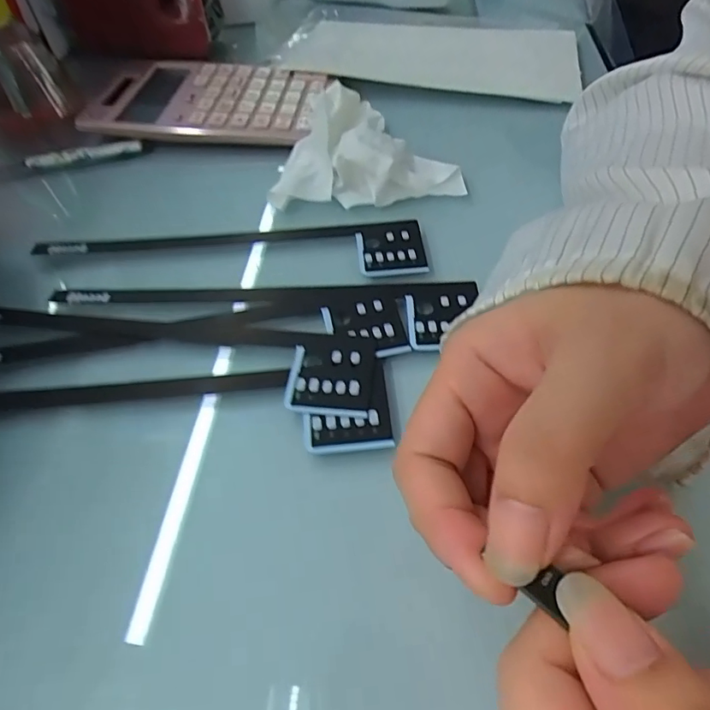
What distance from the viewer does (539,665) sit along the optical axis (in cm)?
11.0

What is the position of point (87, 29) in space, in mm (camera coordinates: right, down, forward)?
(-245, -298, 474)

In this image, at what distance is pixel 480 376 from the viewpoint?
15.4 cm

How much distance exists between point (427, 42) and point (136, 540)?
32.37 inches

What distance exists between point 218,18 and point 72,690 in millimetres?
890

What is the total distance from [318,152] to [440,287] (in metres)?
0.123

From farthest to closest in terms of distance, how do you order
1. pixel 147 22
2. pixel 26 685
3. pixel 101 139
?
pixel 26 685
pixel 147 22
pixel 101 139

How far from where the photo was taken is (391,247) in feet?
0.947

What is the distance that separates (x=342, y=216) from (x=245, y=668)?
71.6 centimetres

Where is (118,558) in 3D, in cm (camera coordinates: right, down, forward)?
(-38.2, 32.8, 83.5)

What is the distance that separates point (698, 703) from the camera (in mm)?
92

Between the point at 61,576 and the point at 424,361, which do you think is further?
the point at 61,576

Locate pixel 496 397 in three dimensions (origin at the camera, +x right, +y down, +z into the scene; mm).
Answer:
(42, 13, 153)

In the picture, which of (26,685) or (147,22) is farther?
(26,685)

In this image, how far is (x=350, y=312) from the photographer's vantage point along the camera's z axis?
0.851 ft

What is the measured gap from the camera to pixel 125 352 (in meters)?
0.255

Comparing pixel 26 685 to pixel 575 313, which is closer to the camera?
pixel 575 313

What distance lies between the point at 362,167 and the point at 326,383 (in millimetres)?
148

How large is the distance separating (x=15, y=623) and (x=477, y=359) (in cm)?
87.1

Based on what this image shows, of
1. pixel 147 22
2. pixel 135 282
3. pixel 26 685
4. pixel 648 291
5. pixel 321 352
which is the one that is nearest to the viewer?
pixel 648 291

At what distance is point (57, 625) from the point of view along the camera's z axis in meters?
0.768

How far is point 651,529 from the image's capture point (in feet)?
0.422

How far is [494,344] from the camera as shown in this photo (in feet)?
0.504
